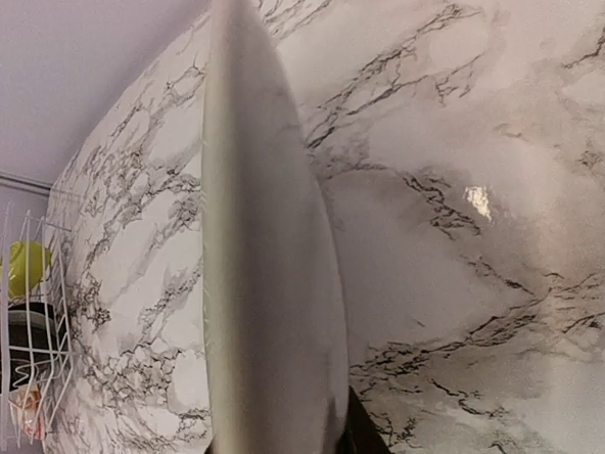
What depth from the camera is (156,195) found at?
302 mm

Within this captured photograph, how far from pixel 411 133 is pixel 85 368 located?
462mm

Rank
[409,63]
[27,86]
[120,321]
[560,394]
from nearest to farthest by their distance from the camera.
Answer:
[560,394]
[409,63]
[120,321]
[27,86]

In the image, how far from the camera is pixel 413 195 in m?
0.150

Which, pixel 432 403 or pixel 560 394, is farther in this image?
pixel 432 403

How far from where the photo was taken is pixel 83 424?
1.222ft

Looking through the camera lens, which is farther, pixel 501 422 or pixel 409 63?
pixel 409 63

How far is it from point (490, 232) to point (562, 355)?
56mm

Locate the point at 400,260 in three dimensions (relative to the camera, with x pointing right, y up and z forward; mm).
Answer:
(42, -14, 148)

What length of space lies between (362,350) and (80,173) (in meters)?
0.582

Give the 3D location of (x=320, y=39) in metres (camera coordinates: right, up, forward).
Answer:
(0.013, 0.120, 0.204)

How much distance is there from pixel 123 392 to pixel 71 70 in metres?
0.449

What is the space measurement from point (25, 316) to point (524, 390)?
54.1 centimetres

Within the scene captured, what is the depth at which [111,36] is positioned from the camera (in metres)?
0.367

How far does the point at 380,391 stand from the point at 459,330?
44 mm

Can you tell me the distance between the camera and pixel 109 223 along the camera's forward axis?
37.6 centimetres

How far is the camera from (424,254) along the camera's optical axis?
0.466 feet

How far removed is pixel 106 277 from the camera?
35.7 cm

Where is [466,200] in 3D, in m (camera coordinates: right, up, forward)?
(0.067, 0.011, 0.134)

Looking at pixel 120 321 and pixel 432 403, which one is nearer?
pixel 432 403

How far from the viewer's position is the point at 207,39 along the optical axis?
0.306m

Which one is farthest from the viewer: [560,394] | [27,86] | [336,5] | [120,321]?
[27,86]

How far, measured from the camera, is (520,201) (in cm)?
11.9
